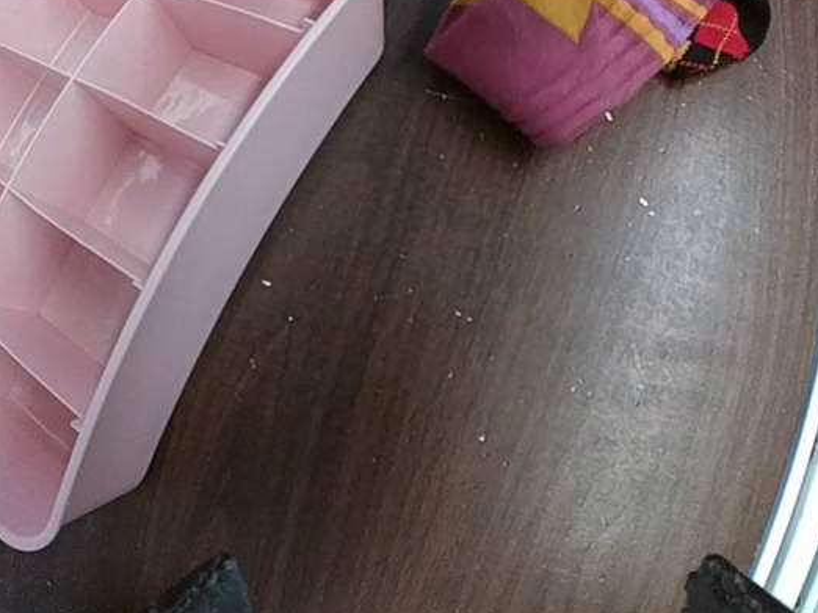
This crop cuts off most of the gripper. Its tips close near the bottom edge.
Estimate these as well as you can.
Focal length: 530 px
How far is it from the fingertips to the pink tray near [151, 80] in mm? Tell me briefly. The gap is 286 mm.
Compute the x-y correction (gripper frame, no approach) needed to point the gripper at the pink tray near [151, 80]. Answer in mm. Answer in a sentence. It's 172 mm to the left and 109 mm up in the gripper's frame.
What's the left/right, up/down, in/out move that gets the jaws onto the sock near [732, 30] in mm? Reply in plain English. About 157 mm to the right, 139 mm up and 241 mm forward.
